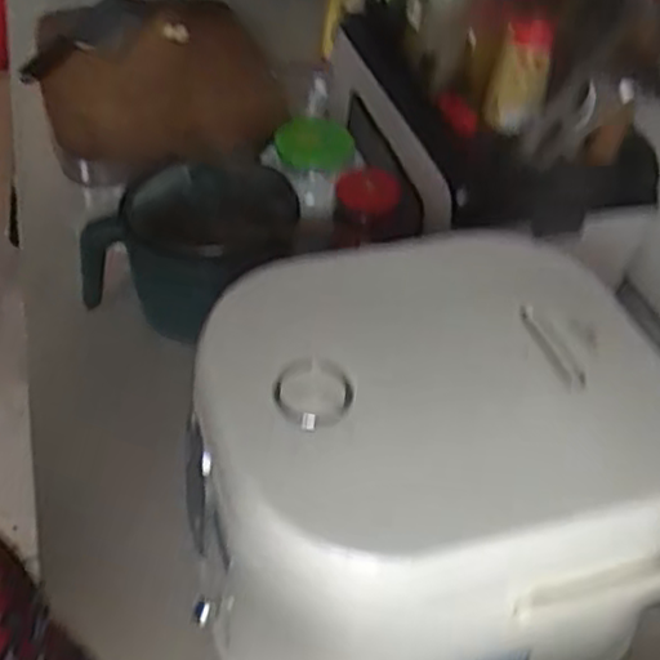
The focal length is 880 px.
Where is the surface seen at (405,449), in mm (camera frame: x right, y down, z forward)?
(43, 68, 514)

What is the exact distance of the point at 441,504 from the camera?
48.4 cm

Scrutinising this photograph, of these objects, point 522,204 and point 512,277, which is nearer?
point 512,277

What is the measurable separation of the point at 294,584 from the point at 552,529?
14.1 centimetres

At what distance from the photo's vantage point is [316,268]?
2.021ft

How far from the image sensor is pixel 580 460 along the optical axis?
50.9 centimetres

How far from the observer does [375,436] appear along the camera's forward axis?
521 mm

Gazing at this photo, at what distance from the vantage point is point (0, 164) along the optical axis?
2022 mm

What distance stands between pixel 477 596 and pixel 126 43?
101.0 cm

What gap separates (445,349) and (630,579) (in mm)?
170

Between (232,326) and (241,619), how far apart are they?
184mm

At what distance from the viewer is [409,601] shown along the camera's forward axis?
0.484m

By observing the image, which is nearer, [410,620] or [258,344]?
[410,620]

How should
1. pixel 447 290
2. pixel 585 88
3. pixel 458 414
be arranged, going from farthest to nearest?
pixel 585 88
pixel 447 290
pixel 458 414

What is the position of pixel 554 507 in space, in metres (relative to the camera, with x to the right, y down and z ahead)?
(0.119, 0.094, 0.484)

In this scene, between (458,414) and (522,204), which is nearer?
(458,414)

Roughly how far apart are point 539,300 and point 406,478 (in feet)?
0.581

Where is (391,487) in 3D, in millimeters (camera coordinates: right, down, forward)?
(33, 86, 492)

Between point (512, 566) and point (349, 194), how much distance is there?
476 mm

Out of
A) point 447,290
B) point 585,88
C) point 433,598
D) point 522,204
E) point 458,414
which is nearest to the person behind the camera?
point 433,598

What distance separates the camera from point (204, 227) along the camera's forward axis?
0.834 m

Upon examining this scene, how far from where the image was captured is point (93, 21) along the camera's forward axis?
1.275 meters

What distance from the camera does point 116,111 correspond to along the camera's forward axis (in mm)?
1089
